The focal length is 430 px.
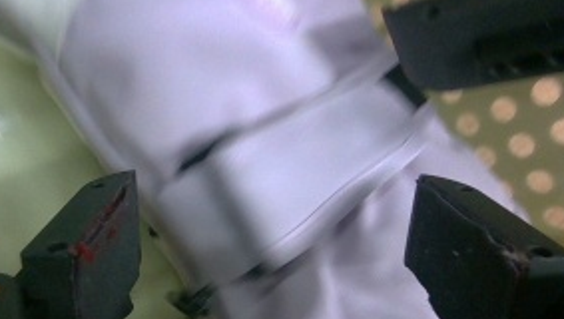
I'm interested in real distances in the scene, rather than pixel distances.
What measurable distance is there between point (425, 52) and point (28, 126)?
0.420 feet

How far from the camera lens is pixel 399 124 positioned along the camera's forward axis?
12.0 centimetres

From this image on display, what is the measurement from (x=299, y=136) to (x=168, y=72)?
0.112 feet

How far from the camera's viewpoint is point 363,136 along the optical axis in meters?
0.112

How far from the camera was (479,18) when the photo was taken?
97 mm

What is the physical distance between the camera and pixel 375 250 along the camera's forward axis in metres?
0.113

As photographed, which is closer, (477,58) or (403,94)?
(477,58)

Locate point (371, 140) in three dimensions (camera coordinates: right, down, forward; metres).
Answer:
(0.022, -0.005, 0.113)

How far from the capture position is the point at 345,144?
0.108 meters

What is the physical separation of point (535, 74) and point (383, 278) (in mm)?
58

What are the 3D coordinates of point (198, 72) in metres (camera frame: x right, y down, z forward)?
(-0.020, -0.020, 0.102)

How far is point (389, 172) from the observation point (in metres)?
0.113

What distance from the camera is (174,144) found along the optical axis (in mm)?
99

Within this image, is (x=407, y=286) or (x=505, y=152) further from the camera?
(x=505, y=152)

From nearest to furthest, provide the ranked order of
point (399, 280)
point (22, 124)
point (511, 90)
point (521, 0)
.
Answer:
1. point (521, 0)
2. point (399, 280)
3. point (22, 124)
4. point (511, 90)

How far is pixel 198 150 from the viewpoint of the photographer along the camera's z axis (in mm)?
99

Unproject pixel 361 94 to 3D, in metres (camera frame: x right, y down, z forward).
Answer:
(0.020, -0.017, 0.118)

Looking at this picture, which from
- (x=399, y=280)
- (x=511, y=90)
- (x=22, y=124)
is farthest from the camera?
(x=511, y=90)

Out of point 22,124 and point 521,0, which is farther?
point 22,124

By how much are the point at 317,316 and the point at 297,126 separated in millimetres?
46

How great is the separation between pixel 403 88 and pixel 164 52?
0.067 metres

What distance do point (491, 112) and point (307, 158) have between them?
107 millimetres

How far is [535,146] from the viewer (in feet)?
0.558
